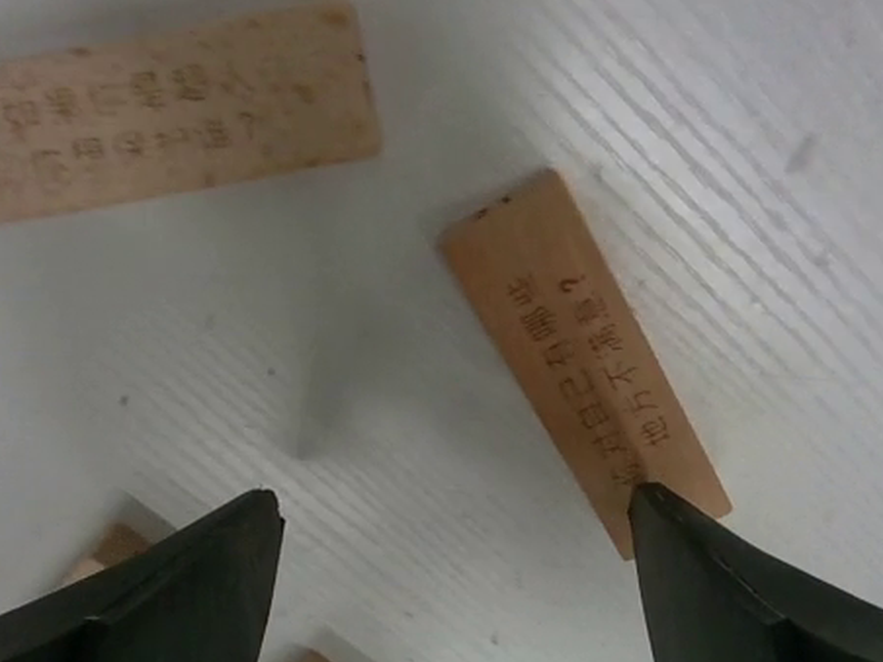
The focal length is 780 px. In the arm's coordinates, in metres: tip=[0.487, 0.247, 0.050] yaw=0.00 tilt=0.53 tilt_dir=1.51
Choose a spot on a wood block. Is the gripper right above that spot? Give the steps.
Wood block: pixel (532, 272)
Where the gripper would land: (455, 469)
Offset right in the image ≈ 0.015 m
Offset up in the image ≈ 0.043 m
Image right, in the arm's axes = (cos(yaw), sin(yaw)) = (cos(0.00), sin(0.00)) = (1.000, 0.000)
Image up, in the arm's axes = (-sin(yaw), cos(yaw)) = (0.000, 1.000)
Move = offset right · image right + offset up · image up = 0.015 · (1.000, 0.000) + 0.043 · (0.000, 1.000) = (0.015, 0.043) m
Target = tip + move = (0.487, 0.247) + (0.015, 0.043) = (0.502, 0.290) m
Length of the move = √(0.015² + 0.043²) = 0.046 m
Lined up (within 0.02 m)? 0.046 ≥ 0.02, so no
